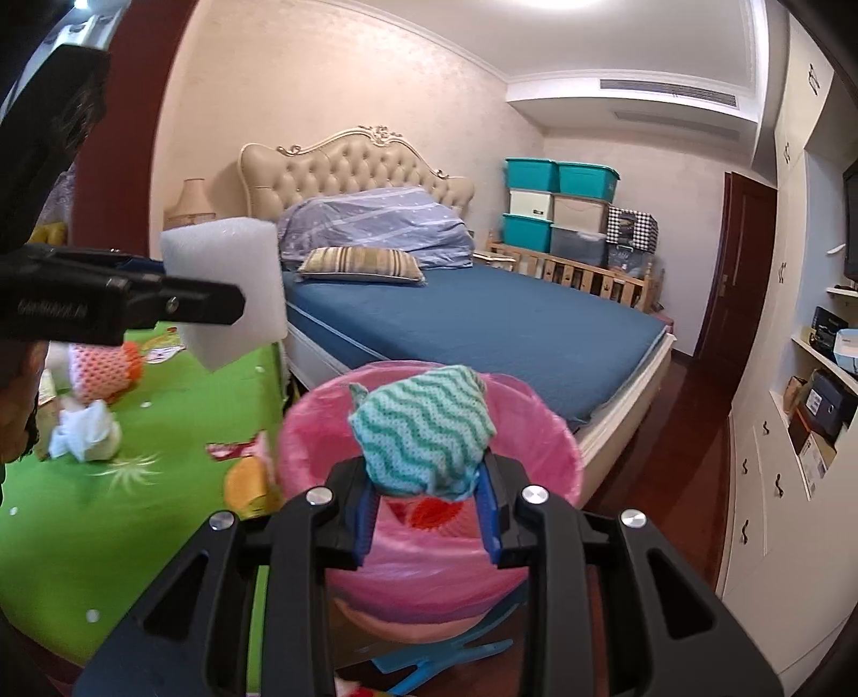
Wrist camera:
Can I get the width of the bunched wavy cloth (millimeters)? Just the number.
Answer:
41
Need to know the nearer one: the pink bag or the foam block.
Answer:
foam block
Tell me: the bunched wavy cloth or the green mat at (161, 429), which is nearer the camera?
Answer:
bunched wavy cloth
